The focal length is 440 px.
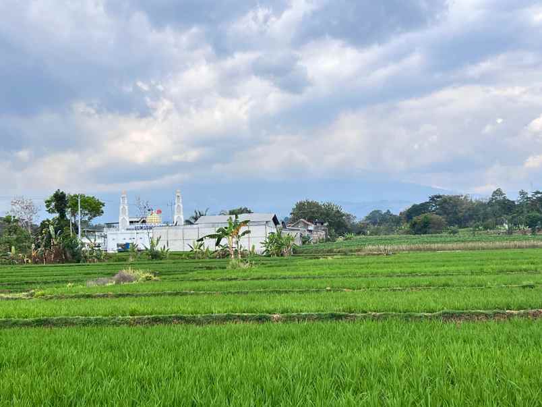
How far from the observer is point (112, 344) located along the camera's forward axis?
5.90 metres

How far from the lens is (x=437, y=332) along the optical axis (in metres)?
6.18

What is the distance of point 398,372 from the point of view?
4215mm

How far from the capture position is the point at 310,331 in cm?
659

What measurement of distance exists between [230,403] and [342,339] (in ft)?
9.07

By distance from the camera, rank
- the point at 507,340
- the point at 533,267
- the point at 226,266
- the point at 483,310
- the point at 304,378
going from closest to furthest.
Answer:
1. the point at 304,378
2. the point at 507,340
3. the point at 483,310
4. the point at 533,267
5. the point at 226,266

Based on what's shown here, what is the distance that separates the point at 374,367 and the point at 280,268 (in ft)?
66.4

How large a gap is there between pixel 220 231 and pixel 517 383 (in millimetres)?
27424

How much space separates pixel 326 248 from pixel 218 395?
148ft

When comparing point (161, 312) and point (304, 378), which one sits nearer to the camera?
point (304, 378)

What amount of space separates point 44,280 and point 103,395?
19067 millimetres

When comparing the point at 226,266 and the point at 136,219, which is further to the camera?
the point at 136,219

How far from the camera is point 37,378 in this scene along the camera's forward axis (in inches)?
165

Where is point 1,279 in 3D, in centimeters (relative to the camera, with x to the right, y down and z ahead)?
(-1297, 366, 2112)

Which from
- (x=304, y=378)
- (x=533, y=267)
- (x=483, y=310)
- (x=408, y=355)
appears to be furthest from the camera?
(x=533, y=267)

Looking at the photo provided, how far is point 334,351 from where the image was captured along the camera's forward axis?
5113 mm

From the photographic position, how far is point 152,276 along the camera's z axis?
819 inches

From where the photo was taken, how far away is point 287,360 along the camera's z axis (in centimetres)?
462

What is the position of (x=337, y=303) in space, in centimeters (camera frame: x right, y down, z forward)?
(146, 219, 964)

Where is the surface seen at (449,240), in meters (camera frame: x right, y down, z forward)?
(22.15, 4.59, 54.44)

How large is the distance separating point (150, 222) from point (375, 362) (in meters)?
62.1

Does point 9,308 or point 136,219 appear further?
point 136,219

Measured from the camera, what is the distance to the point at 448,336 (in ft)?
19.3
